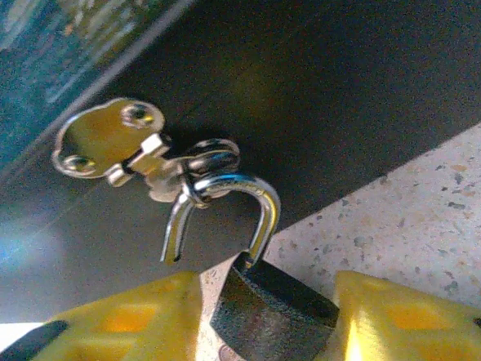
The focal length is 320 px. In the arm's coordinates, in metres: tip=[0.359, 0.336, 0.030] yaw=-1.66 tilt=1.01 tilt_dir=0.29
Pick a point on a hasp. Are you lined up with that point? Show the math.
Hasp: at (106, 136)
Going straight down, the gripper lands at: (267, 287)
Error right in the picture ~ 0.002 m
Error up in the picture ~ 0.020 m
Picture right, in the arm's axes = (cos(yaw), sin(yaw)) = (cos(-1.66), sin(-1.66)) = (-0.089, -0.996)
Picture up, in the arm's axes = (-sin(yaw), cos(yaw)) = (0.996, -0.089)
Move = error right * picture right + error up * picture up = 0.002 * (-0.089, -0.996) + 0.020 * (0.996, -0.089) = (0.020, -0.004) m
Target = tip + move = (0.359, 0.336) + (0.020, -0.004) = (0.379, 0.332) m
Length of the move = sqrt(0.020**2 + (-0.004)**2) = 0.02040 m
Lined up (within 0.02 m)? 0.02040 >= 0.02, so no
